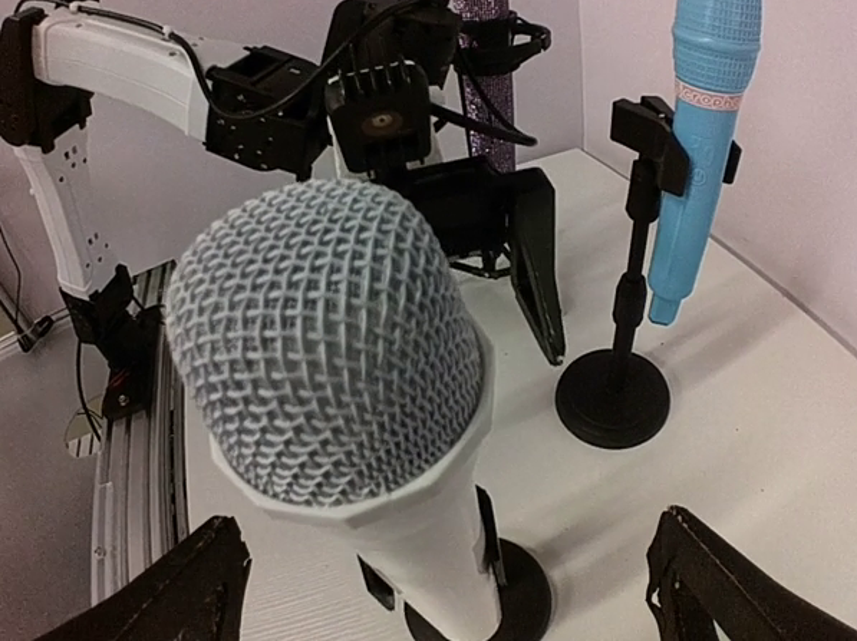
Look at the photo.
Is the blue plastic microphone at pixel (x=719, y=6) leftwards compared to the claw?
no

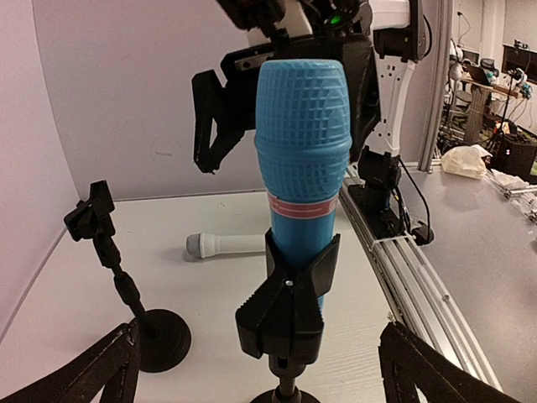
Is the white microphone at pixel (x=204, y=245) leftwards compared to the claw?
yes

